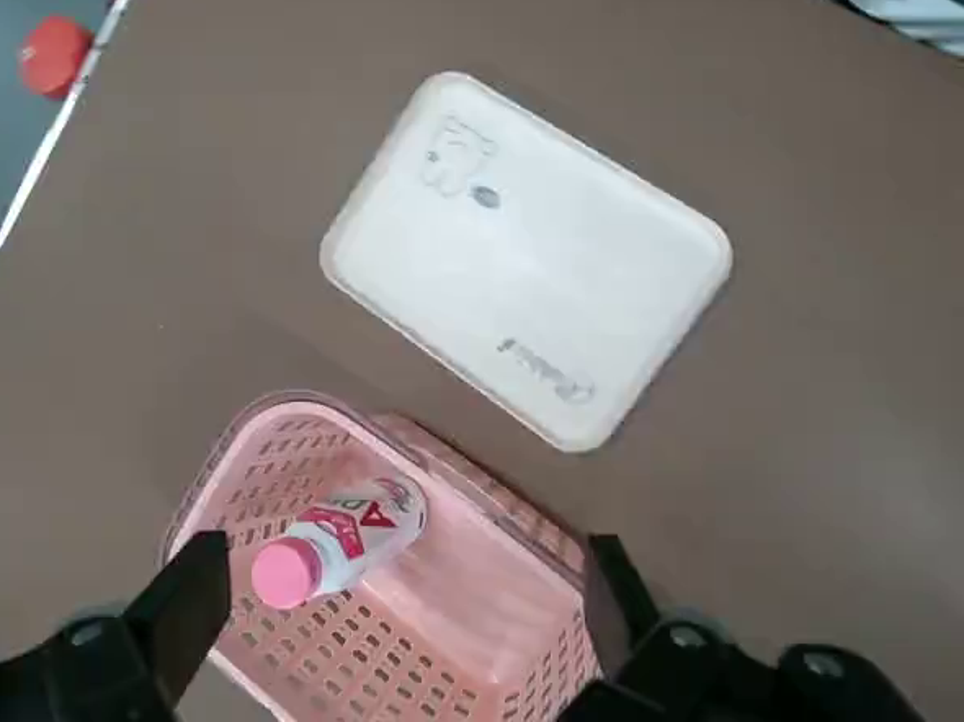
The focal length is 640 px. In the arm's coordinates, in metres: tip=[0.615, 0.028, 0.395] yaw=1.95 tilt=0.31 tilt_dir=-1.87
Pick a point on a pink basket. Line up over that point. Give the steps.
Pink basket: pixel (456, 657)
Going straight down, the gripper lands at: (554, 427)
Gap right in the image ~ -0.086 m
Gap up in the image ~ -0.199 m
Image right, in the arm's axes = (cos(yaw), sin(yaw)) = (cos(1.95), sin(1.95)) = (-0.370, 0.929)
Image up, in the arm's axes = (-sin(yaw), cos(yaw)) = (-0.929, -0.370)
Move = gap right * image right + gap up * image up = -0.086 * (-0.370, 0.929) + (-0.199) * (-0.929, -0.370) = (0.217, -0.006) m
New position = tip + move = (0.615, 0.028) + (0.217, -0.006) = (0.832, 0.022) m
Length of the move = sqrt(0.217**2 + (-0.006)**2) = 0.217 m
Lined up already (within 0.02 m)? 0.217 >= 0.02, so no
